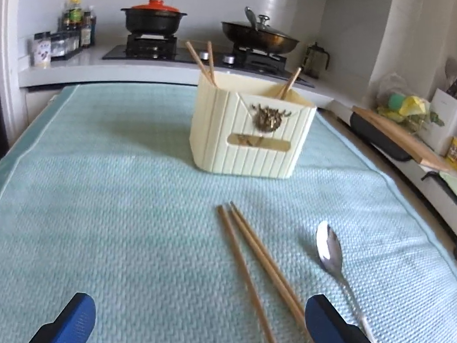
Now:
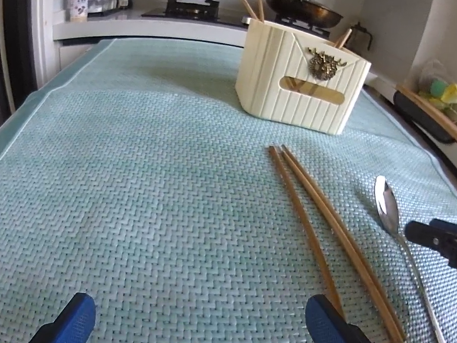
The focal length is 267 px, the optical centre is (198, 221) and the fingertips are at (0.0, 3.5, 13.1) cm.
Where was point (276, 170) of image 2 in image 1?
[224, 230]
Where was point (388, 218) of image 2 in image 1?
[330, 261]
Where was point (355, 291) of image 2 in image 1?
[294, 335]
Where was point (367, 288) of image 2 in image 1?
[304, 331]
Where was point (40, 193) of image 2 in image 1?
[24, 270]
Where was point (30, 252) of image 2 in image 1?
[25, 324]
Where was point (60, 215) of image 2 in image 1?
[44, 290]
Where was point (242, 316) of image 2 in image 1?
out of view
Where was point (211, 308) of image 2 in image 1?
out of view
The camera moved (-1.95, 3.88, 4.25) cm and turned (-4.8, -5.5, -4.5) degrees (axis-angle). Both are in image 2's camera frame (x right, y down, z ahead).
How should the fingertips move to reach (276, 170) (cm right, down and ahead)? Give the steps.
Match in image 1: (224, 230)
Lens distortion: small
Without the rotation = (224, 230) rotated by (4.8, 5.5, 4.5) degrees = (250, 211)
Disparity in y = 211 - 170 = 41 px
Pixels from centre = 211 - 221 = -10 px
Depth = (focal length * move down - pixels from centre * move ahead) / disparity = (267 * 3.88 - (-10) * 4.25) / 41 = (1035.96 - (-42.5)) / 41 = 1078.46 / 41 = 26.3 cm
Right of the camera ≈ 8.0 cm
Down from the camera ≈ -5.3 cm
Offset = (right, down, depth) - fingertips = (8.0, -5.3, 26.3) - (0.0, 3.5, 13.1) = (8.0, -8.8, 13.2) cm
Would the fingertips close on that exact spot? no
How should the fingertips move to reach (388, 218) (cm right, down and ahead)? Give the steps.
Match in image 1: (330, 261)
Lens distortion: too large to triangulate
Depth by eye ≈ 22.2 cm
Right of the camera ≈ 19.4 cm
Down from the camera ≈ -0.3 cm
Offset = (right, down, depth) - fingertips = (19.4, -0.3, 22.2) - (0.0, 3.5, 13.1) = (19.4, -3.8, 9.1) cm
Would the fingertips close on that exact spot? no
